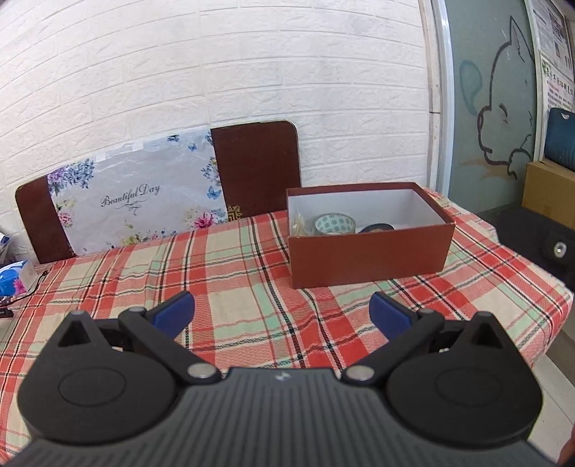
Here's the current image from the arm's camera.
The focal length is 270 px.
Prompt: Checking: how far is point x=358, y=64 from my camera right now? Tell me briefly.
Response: The estimated depth of point x=358, y=64 from the camera is 60.0 cm.

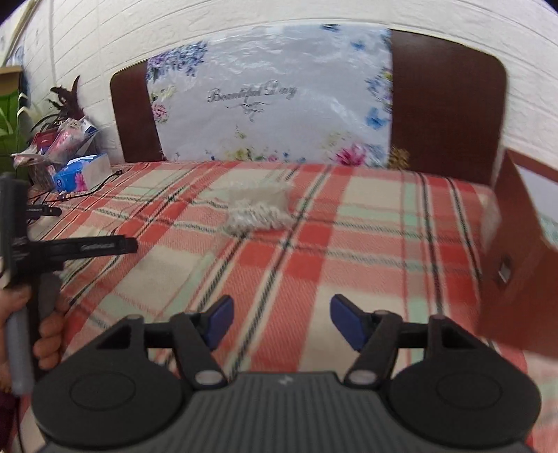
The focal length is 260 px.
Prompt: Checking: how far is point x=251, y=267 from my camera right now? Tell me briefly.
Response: The estimated depth of point x=251, y=267 from the camera is 23.6 cm.

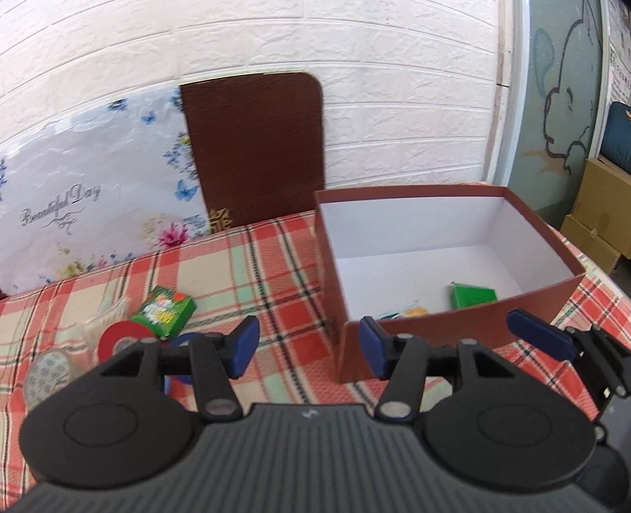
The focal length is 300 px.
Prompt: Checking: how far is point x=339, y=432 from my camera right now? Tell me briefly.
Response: The estimated depth of point x=339, y=432 from the camera is 5.2 cm.

